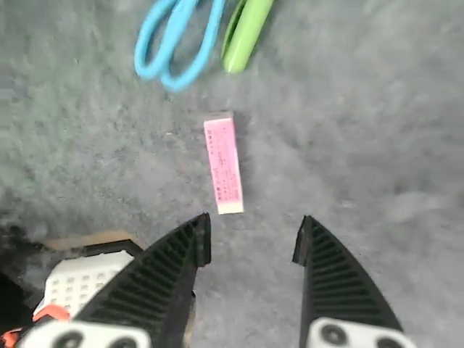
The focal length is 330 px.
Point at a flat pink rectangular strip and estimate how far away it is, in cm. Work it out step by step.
Position in the image: (223, 165)
Edges: (210, 165), (238, 161)
Span in the image = √((238 - 210)² + (165 - 161)²) = 28 px
True span ≈ 1.6 cm
Depth = focal length · true span / span in the image = 330 · 1.6 / 28 = 18.9 cm
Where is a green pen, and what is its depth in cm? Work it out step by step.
Position in the image: (246, 30)
Edges: (227, 26), (258, 39)
Span in the image = √((258 - 227)² + (39 - 26)²) = 34 px
True span ≈ 1.7 cm
Depth = focal length · true span / span in the image = 330 · 1.7 / 34 = 16.5 cm
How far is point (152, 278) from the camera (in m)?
0.093
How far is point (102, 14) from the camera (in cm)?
16.6
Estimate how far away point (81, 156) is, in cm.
19.9
